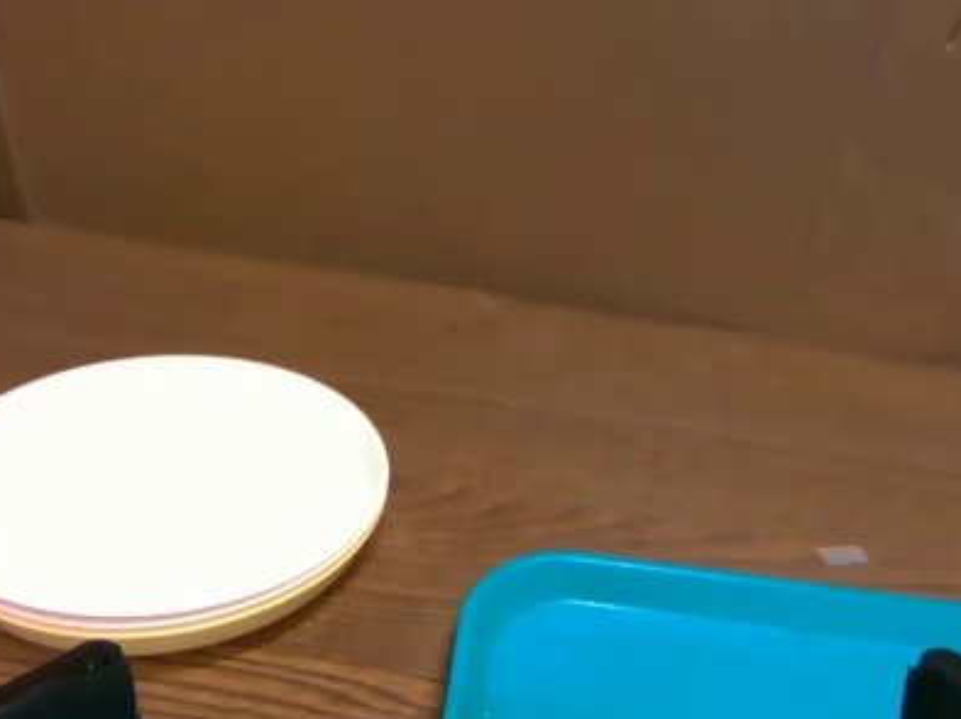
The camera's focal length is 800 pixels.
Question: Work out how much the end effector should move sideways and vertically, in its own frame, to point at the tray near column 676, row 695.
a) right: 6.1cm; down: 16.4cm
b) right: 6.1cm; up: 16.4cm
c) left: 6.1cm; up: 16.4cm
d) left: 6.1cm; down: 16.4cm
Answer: a

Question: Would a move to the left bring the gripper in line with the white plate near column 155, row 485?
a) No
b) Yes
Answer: b

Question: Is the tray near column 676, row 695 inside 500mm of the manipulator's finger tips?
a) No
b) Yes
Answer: b

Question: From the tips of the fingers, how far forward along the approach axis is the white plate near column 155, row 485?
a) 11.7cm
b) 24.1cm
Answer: b

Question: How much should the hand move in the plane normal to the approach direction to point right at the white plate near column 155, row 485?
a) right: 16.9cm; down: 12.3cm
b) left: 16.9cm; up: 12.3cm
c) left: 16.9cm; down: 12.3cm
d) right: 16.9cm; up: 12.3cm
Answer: c

